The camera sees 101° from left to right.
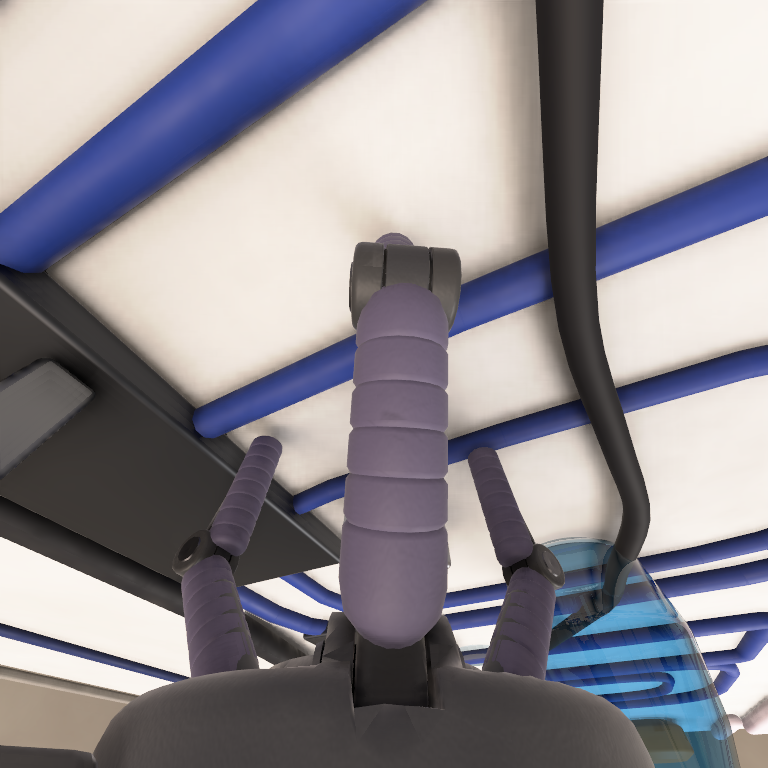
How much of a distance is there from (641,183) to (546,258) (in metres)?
0.032

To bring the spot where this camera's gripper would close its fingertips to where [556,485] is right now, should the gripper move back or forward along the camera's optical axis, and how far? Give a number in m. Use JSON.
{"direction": "forward", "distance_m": 0.047}

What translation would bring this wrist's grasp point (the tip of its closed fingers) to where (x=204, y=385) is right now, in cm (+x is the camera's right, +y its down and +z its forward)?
(-7.6, -0.6, 0.5)

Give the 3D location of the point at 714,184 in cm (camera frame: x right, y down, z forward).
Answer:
(9.2, -5.6, 8.8)

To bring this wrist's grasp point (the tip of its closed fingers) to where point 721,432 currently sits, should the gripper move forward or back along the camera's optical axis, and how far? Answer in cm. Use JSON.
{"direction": "forward", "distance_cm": 2.2}

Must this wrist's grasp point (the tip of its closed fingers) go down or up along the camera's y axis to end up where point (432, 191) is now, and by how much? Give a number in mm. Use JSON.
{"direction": "up", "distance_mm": 64}

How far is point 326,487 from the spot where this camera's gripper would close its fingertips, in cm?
7.0

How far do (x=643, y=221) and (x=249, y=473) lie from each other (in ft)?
0.511

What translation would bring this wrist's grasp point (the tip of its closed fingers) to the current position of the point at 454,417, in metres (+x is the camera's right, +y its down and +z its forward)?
(0.034, 0.009, 0.016)

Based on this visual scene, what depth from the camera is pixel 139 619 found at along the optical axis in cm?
30.5

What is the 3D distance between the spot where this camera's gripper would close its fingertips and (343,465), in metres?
0.055

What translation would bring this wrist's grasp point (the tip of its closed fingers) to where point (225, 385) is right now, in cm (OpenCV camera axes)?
(-6.7, -0.6, 0.5)

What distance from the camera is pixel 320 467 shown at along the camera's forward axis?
0.168m

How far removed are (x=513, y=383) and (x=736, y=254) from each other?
0.264 feet

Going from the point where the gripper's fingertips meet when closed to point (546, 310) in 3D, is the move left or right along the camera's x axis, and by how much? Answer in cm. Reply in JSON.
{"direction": "right", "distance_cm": 6.1}

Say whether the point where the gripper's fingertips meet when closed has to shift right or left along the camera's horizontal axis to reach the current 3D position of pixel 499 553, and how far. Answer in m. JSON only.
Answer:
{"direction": "right", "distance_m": 0.042}

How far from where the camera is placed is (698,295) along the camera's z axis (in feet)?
0.367

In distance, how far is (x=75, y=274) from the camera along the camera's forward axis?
10.7 centimetres

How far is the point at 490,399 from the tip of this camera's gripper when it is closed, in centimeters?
5.0

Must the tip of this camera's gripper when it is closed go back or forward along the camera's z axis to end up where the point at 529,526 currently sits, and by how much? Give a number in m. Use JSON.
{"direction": "forward", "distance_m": 0.073}
